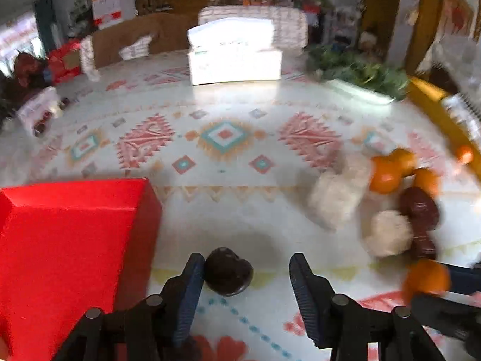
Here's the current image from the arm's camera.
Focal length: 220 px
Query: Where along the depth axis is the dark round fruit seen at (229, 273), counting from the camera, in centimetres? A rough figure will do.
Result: About 11 centimetres.
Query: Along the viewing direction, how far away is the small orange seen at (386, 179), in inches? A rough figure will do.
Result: Maybe 6 inches.
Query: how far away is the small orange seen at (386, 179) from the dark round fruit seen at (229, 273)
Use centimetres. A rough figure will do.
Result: Close to 14 centimetres.
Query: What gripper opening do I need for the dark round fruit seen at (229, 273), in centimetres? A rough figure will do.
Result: Around 3 centimetres, I'd say.
